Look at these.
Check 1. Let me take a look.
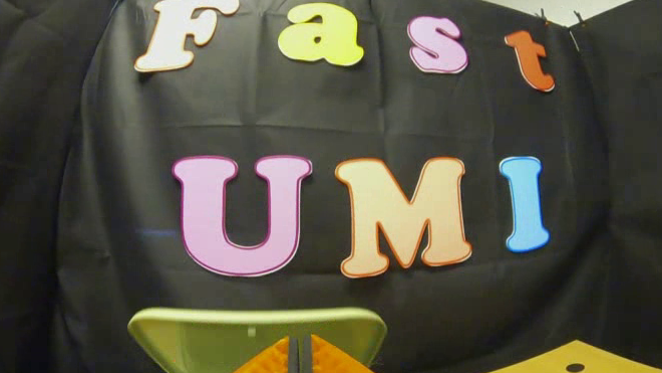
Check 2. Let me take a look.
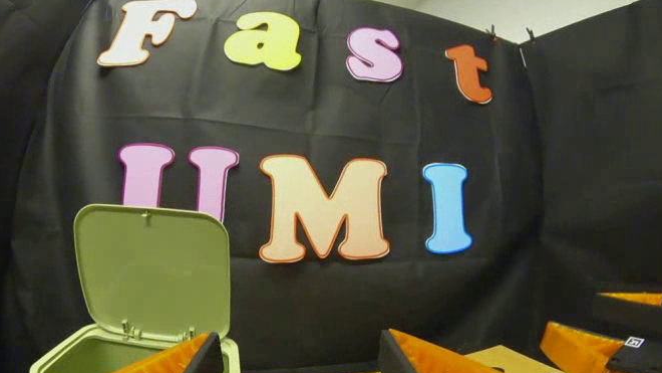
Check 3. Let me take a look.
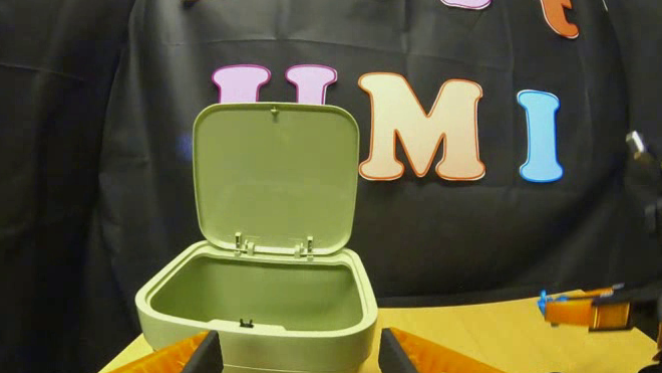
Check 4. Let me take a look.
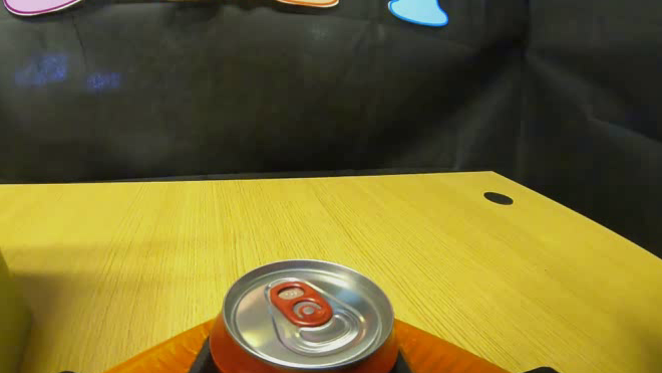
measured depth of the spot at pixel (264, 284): 0.110 m
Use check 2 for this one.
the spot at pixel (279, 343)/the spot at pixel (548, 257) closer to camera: the spot at pixel (279, 343)
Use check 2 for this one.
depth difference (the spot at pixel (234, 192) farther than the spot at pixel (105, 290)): 0.435 m
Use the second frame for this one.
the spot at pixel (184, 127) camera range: 0.700 m
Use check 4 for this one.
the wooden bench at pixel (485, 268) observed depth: 0.282 m
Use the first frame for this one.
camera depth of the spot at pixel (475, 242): 0.706 m
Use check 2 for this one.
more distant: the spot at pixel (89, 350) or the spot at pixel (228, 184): the spot at pixel (228, 184)
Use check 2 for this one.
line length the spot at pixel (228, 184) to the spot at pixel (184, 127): 0.196 m
